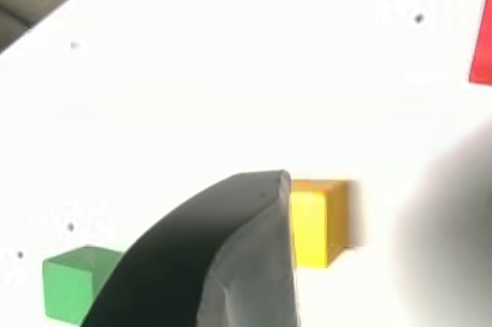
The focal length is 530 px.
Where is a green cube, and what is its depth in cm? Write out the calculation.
Pixel: (75, 275)
Endpoints: (48, 315), (90, 246)
Span in pixels = √((90 − 48)² + (315 − 246)²) = 81 px
True span ≈ 5.2 cm
Depth = focal length × true span ÷ span in pixels = 530 × 5.2 ÷ 81 = 34.0 cm
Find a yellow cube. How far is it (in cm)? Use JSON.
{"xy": [320, 200], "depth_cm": 26.4}
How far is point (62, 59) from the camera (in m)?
0.346
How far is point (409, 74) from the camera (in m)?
0.270
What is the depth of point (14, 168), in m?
0.382
